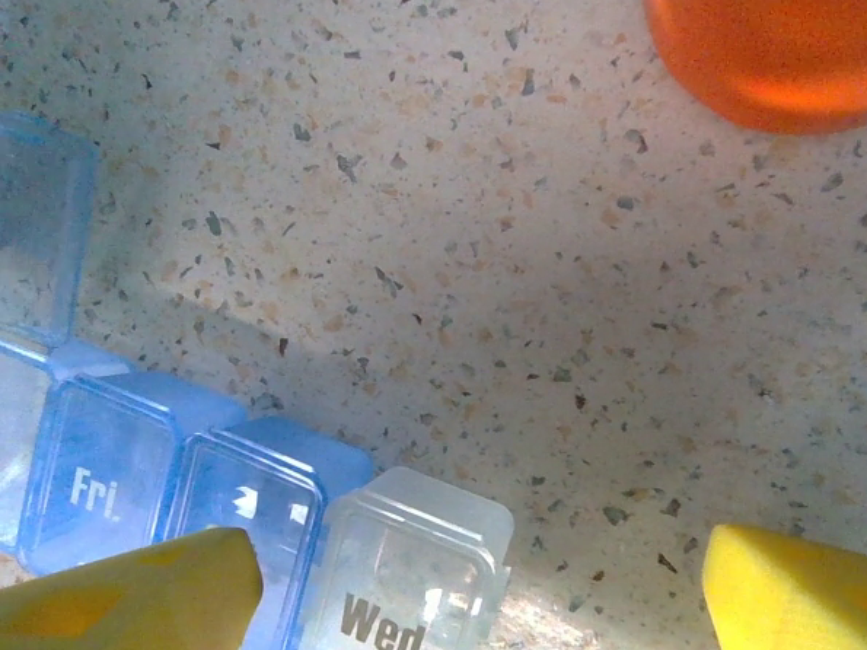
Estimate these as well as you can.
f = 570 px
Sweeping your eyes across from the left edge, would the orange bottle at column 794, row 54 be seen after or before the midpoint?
after
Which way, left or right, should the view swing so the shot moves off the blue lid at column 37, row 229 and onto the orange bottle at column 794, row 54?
right
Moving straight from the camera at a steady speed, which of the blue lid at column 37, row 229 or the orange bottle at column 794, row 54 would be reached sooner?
the orange bottle
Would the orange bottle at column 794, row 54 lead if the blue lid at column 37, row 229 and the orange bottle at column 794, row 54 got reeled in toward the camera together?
yes
